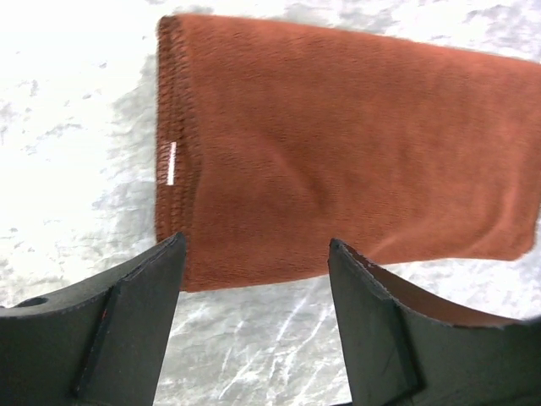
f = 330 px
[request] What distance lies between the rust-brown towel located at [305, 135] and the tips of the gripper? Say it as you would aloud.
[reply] eight centimetres
